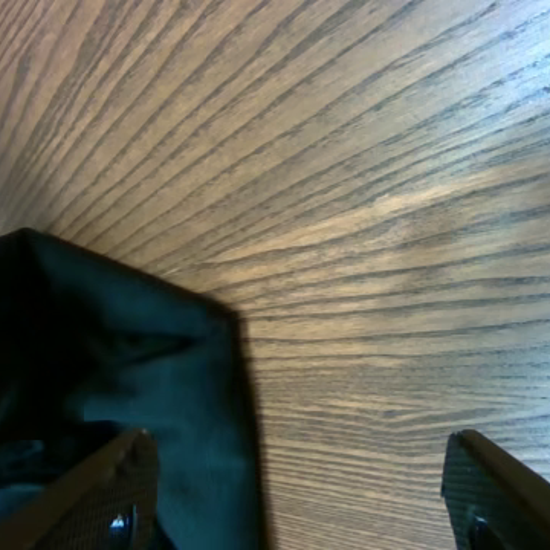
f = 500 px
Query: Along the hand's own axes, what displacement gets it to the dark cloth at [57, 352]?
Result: 4.7 inches to the left, 2.6 inches down and 5.2 inches forward
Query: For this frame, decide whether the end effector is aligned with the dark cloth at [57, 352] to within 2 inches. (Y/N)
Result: N
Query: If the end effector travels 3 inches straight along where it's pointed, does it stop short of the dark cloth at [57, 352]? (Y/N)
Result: Y
